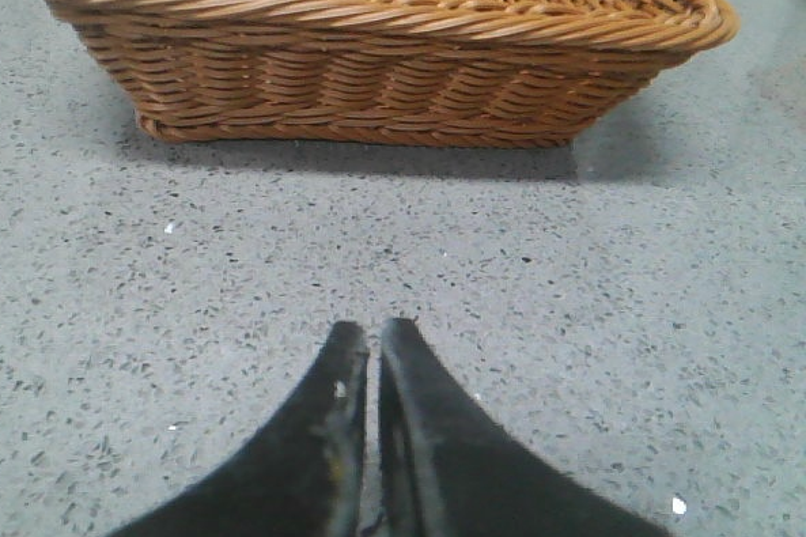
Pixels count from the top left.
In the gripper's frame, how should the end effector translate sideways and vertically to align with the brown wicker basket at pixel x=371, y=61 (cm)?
In the end effector's frame, pointing the fingers straight at the brown wicker basket at pixel x=371, y=61 calls for a shift of 0.2 centimeters to the right and 4.1 centimeters up.
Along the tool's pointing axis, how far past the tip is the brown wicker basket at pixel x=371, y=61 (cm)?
The brown wicker basket at pixel x=371, y=61 lies ahead of the gripper tips, along the gripper axis, by 12.1 centimeters.
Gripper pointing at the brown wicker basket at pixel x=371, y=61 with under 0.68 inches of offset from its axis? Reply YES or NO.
NO
